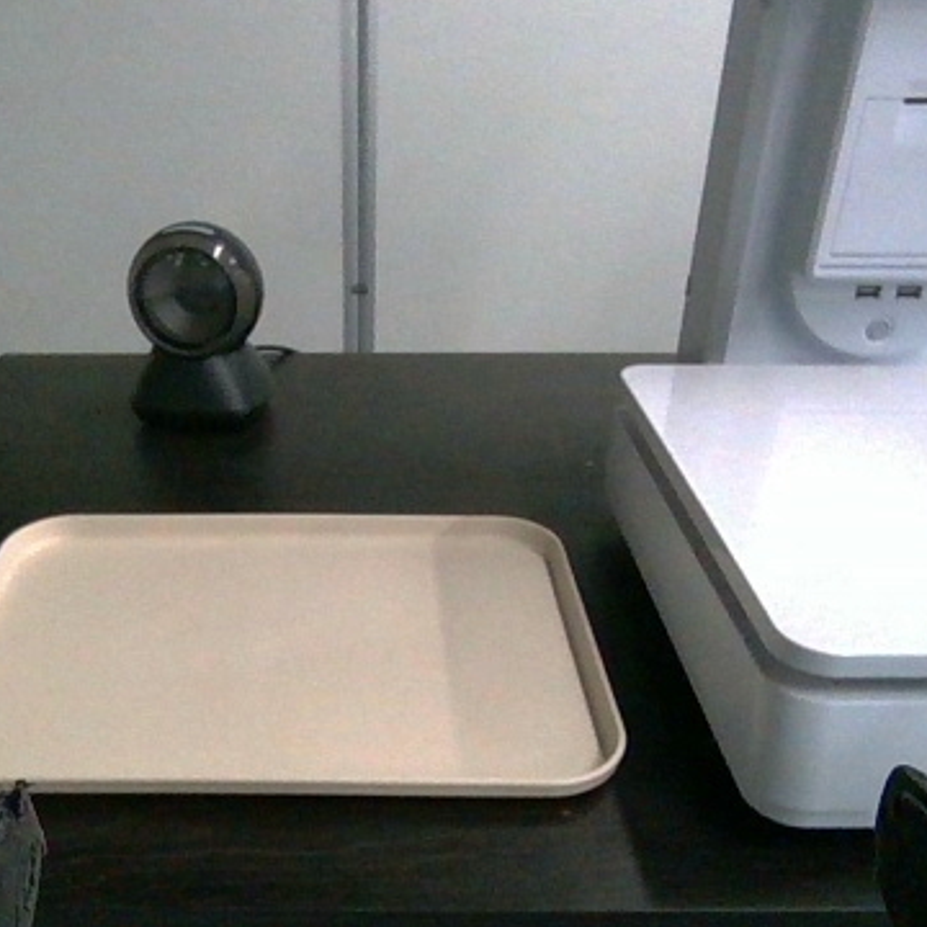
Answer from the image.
The lateral shift required before the jaws line up with the beige tray is one inch to the left.
The beige tray has a depth from the camera of nineteen inches.
